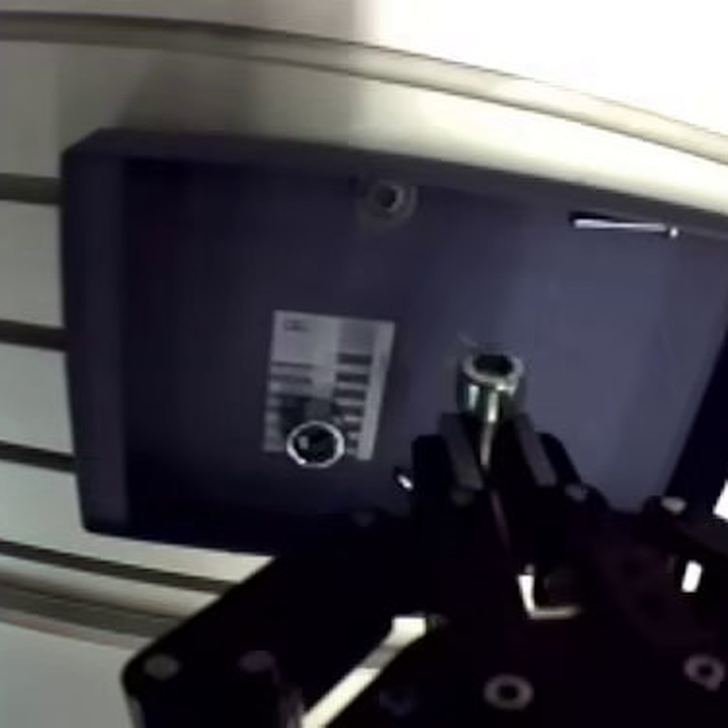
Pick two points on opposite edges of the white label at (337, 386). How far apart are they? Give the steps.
Actual size ≈ 3.6 cm
Edges: (268, 379), (382, 392)
Apparent size = √((382 − 268)² + (392 − 379)²) = 115 px
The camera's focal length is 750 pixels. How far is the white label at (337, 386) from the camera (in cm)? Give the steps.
Distance = focal length × actual size / apparent size = 750 × 3.6 / 115 = 23.5 cm
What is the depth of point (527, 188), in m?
0.192
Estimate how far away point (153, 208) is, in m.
0.204
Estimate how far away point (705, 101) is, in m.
0.193
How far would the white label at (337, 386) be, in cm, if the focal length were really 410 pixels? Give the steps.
Distance = focal length × actual size / apparent size = 410 × 3.6 / 115 = 12.8 cm
